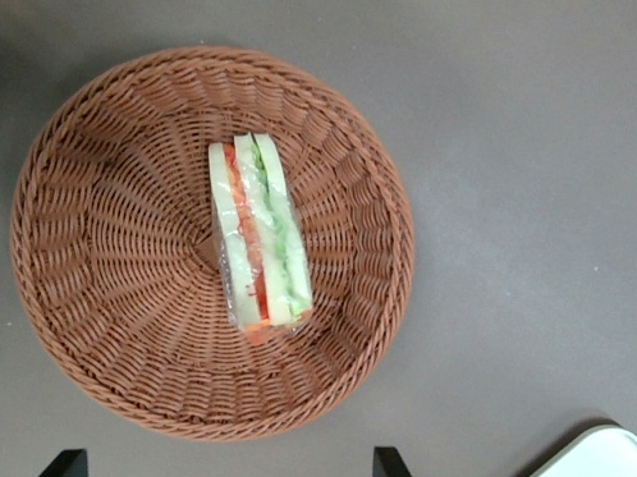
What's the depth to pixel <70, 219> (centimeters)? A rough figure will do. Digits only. 37
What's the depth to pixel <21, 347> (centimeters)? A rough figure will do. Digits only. 41
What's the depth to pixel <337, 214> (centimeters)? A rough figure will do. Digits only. 39
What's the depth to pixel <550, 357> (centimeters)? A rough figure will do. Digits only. 44
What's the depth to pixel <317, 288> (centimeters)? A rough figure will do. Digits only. 40
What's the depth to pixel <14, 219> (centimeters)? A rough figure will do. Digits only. 34
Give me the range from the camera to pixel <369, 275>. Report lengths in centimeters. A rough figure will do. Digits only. 39
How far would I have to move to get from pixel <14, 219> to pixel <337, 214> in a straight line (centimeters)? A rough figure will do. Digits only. 23
